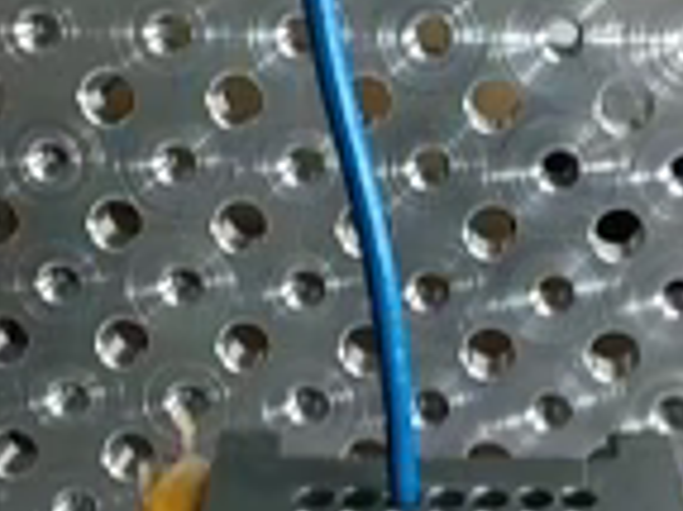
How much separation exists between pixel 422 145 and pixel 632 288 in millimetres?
40

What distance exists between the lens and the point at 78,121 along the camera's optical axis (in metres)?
0.23

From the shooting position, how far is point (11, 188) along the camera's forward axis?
232 millimetres

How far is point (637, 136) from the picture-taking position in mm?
219

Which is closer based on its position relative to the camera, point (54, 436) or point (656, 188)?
point (656, 188)

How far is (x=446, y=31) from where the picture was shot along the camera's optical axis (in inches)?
8.59

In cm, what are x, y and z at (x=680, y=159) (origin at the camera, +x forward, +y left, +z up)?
(22.4, -5.3, 1.5)

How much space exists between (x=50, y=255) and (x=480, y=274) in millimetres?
69

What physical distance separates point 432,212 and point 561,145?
23 mm

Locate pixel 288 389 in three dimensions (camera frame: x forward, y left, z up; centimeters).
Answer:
(23.6, 0.9, -2.2)

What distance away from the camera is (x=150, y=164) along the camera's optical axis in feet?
0.75

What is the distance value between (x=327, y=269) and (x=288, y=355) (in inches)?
0.64

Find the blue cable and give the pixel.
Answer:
[336,59]

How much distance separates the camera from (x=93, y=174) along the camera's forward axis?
0.23m

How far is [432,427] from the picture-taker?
0.24 meters

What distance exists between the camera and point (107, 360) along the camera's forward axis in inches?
9.39
